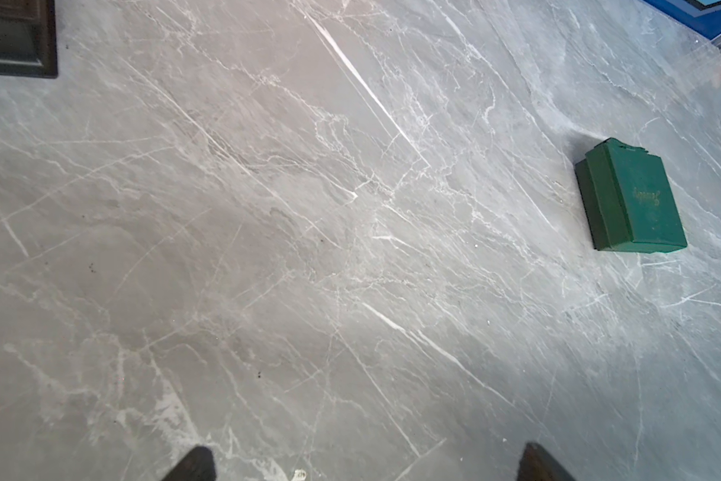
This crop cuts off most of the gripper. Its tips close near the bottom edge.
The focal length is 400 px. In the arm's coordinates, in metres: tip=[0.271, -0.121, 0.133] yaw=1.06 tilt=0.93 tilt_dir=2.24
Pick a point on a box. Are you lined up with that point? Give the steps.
Box: pixel (620, 174)
Where the gripper would land if lowered vertically: (259, 434)
Error right in the picture ~ 0.282 m
Error up in the picture ~ 0.184 m
Picture right, in the arm's axes = (cos(yaw), sin(yaw)) = (cos(1.06), sin(1.06)) = (0.489, 0.872)
Picture up, in the arm's axes = (-sin(yaw), cos(yaw)) = (-0.872, 0.489)
Move = error right * picture right + error up * picture up = 0.282 * (0.489, 0.872) + 0.184 * (-0.872, 0.489) = (-0.023, 0.336) m
Target = tip + move = (0.271, -0.121) + (-0.023, 0.336) = (0.248, 0.215) m
Length of the move = sqrt((-0.023)**2 + 0.336**2) = 0.337 m
Lined up (within 0.02 m)? 0.337 >= 0.02, so no
